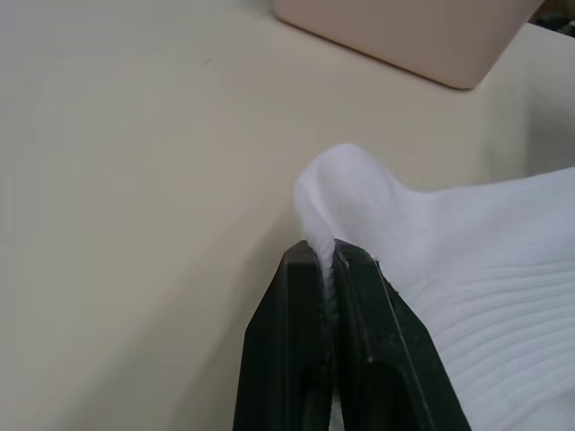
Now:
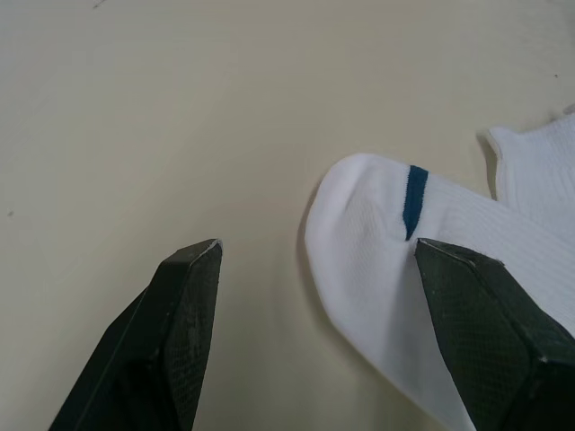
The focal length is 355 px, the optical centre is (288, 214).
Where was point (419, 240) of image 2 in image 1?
on the gripper
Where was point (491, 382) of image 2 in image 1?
on the gripper
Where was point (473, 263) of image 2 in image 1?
on the gripper
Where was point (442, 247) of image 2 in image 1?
on the gripper
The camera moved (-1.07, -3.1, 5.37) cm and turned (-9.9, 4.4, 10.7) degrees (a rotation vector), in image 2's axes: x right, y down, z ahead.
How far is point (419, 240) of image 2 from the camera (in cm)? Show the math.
In image 1: it moves with the camera, so can't triangulate
Depth by eye: about 10.2 cm
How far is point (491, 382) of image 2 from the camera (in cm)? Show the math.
In image 1: it moves with the camera, so can't triangulate
Depth by eye: about 6.5 cm
